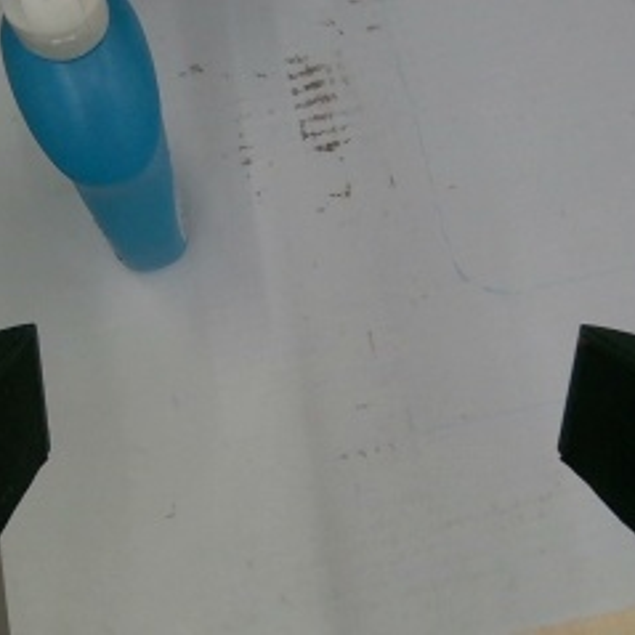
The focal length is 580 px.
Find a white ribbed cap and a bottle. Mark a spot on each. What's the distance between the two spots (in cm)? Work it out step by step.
White ribbed cap: at (59, 25), depth: about 18.4 cm
Bottle: at (78, 67), depth: about 19.8 cm
Difference in the image plane: about 0.8 cm
Depth difference = 19.8 - 18.4 = 1.4 cm
Straight-line distance = sqrt(difference in the image plane^2 + depth difference^2) = sqrt(0.8^2 + 1.4^2) = 1.6 cm
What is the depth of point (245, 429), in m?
0.35
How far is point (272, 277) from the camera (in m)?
0.36
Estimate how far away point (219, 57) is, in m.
0.39
